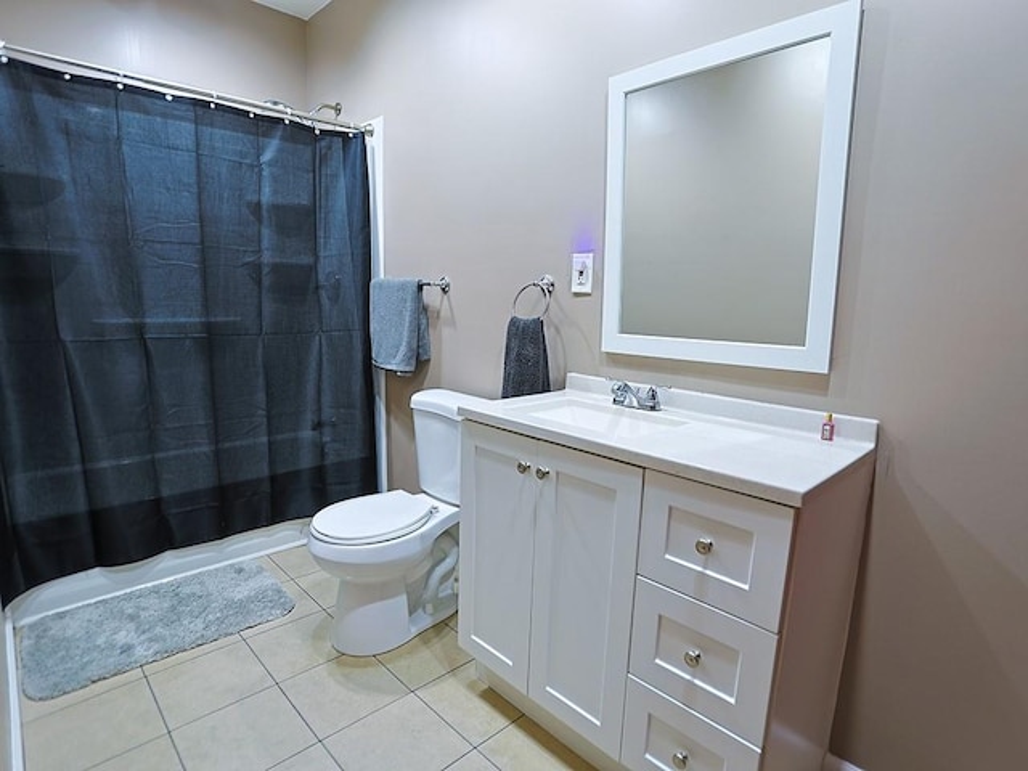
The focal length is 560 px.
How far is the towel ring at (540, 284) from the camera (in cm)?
192.2
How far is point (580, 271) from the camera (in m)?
1.808
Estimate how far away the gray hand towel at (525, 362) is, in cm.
188.6
